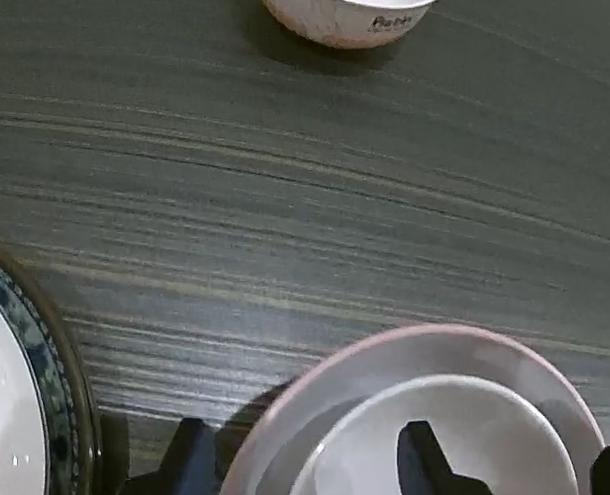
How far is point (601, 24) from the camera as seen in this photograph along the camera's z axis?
35.6cm

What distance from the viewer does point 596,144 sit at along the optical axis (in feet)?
0.971

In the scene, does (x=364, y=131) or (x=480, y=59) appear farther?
(x=480, y=59)

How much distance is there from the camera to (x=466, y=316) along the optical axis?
0.231 m

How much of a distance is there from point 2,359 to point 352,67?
0.217 m

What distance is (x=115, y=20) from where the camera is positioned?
9.78 inches

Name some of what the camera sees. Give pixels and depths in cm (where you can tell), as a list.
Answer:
- pink plate (363,387)
- worktop (313,185): 23.7 cm

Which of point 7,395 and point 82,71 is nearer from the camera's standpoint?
point 7,395

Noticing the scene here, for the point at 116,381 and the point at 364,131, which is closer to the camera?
the point at 116,381

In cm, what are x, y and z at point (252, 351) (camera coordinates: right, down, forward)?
(-2.1, 4.2, 20.5)

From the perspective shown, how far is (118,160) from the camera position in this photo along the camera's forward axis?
221mm

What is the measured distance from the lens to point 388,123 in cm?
26.0

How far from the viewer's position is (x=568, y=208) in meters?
0.270

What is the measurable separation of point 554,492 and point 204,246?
0.547 ft

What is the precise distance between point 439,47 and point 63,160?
218 millimetres

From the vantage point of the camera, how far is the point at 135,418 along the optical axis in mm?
186

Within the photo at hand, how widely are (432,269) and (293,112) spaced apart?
0.101 meters

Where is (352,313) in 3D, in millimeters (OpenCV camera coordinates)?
(20, 28, 220)
